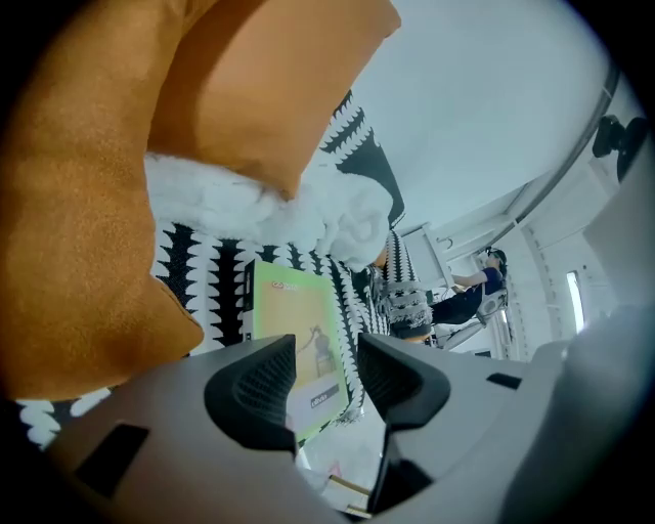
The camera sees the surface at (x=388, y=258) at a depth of 0.772 metres.
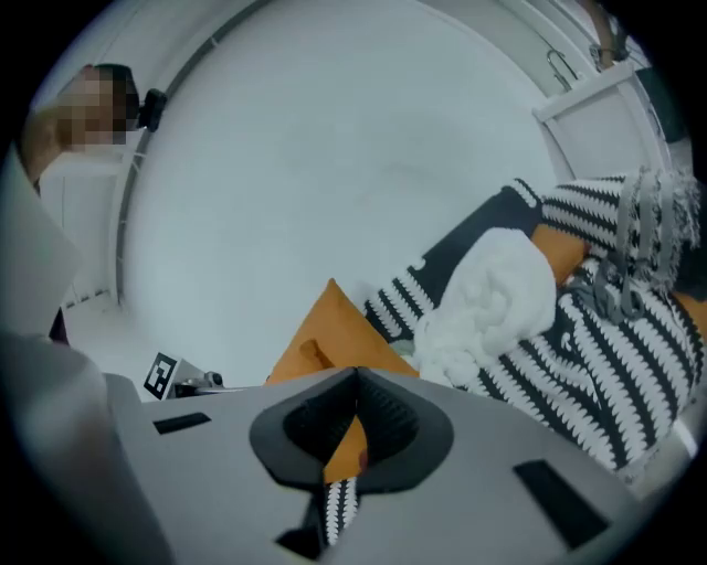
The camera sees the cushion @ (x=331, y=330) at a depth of 0.496 metres.
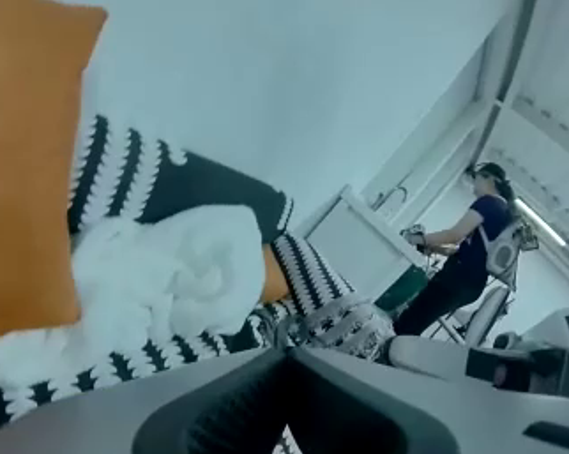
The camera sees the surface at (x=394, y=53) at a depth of 0.822 metres.
